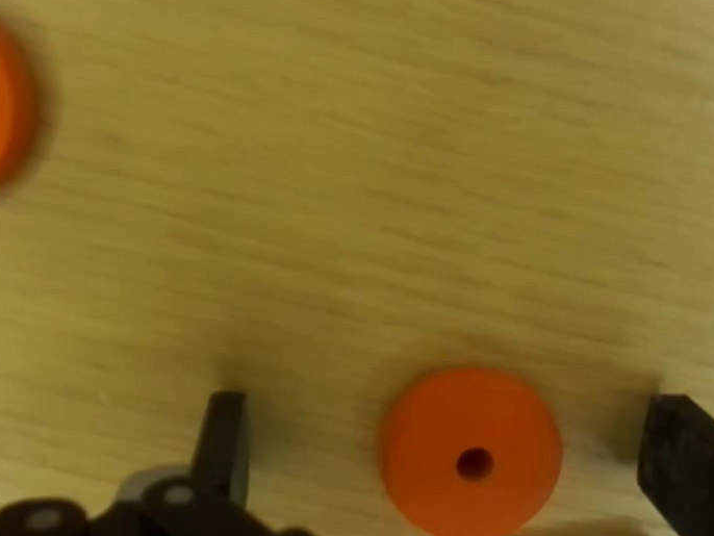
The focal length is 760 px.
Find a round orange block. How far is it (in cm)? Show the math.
Location: (438, 457)
Edges: (379, 453), (562, 453)
Span in the image = 562 - 379 = 183 px
True span: about 3.7 cm
Depth = focal length * true span / span in the image = 760 * 3.7 / 183 = 15.4 cm
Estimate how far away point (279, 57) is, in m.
0.139
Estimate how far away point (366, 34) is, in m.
0.138
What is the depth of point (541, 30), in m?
0.138
